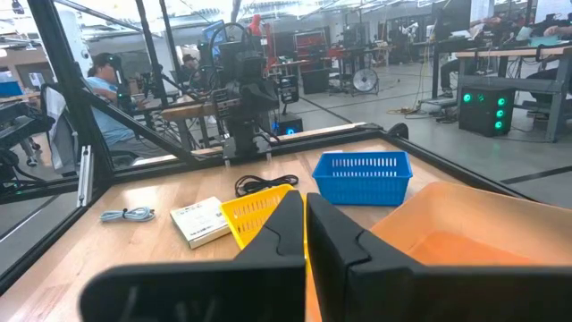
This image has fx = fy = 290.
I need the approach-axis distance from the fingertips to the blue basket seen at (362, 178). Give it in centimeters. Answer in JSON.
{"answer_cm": 31.3}

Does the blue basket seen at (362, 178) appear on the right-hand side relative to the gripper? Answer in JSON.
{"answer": true}

